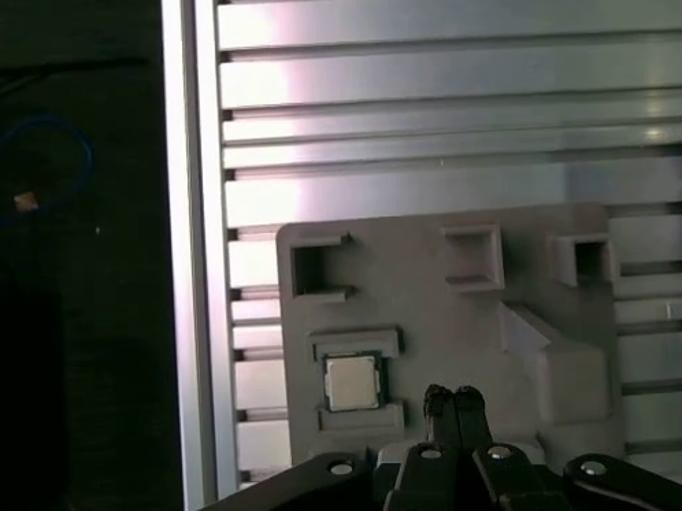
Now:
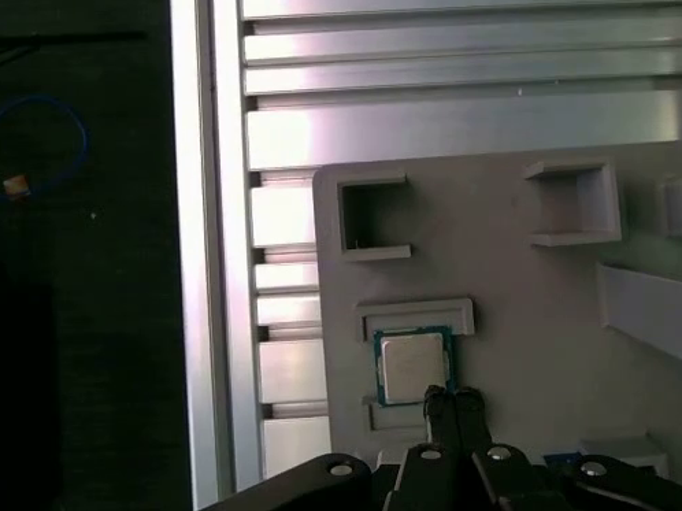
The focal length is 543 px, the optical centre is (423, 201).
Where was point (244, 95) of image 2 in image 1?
[223, 168]
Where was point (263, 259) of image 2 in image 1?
[239, 297]
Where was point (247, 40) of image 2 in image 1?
[225, 125]
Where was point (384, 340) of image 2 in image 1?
[329, 361]
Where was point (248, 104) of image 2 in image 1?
[226, 176]
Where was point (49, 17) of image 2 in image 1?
[57, 43]
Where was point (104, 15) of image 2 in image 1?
[108, 42]
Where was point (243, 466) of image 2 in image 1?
[222, 461]
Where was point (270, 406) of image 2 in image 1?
[244, 411]
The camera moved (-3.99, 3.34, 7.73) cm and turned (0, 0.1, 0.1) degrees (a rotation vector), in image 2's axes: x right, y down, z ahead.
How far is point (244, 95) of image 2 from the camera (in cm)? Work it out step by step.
Same point in image 1: (223, 168)
Lens distortion: small
Corrected for the turn = (223, 168) rotated by (0, -0.1, -0.1) degrees = (222, 168)
Disparity in y = 168 - 95 = 73 px
Pixels from centre = 168 - 201 = -33 px
Depth = (focal length × move down - pixels from centre × move ahead) / disparity = (543 × 3.34 - (-33) × 7.73) / 73 = (1813.62 - (-255.09)) / 73 = 2068.71 / 73 = 28.3 cm
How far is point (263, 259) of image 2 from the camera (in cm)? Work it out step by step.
Same point in image 1: (239, 297)
Lens distortion: small
Corrected for the turn = (239, 297) rotated by (0, -0.1, -0.1) degrees = (238, 297)
Disparity in y = 297 - 259 = 38 px
Pixels from centre = 297 - 201 = 96 px
Depth = (focal length × move down - pixels from centre × move ahead) / disparity = (543 × 3.34 - 96 × 7.73) / 38 = (1813.62 - 742.08) / 38 = 1071.54 / 38 = 28.2 cm
